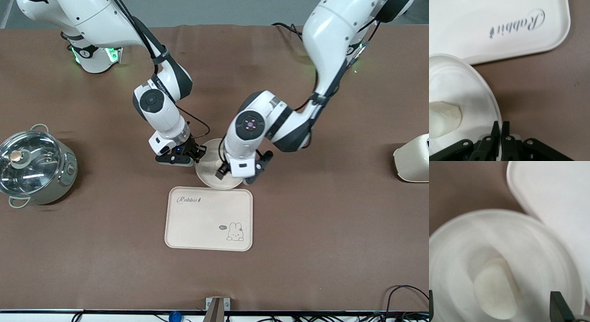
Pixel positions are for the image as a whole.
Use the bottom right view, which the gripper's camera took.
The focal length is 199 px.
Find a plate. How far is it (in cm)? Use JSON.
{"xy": [441, 240], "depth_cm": 22.3}
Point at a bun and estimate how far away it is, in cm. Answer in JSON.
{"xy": [494, 290], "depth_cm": 22.9}
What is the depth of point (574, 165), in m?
0.217
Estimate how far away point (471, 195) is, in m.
0.232
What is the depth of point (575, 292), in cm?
23.0
